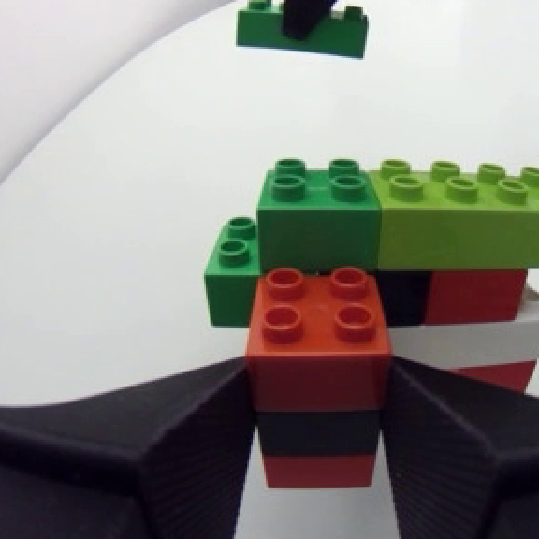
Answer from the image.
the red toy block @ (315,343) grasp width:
0.03 m
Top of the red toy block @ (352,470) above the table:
0.13 m
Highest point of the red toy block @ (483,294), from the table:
0.14 m
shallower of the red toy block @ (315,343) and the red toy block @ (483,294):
the red toy block @ (315,343)
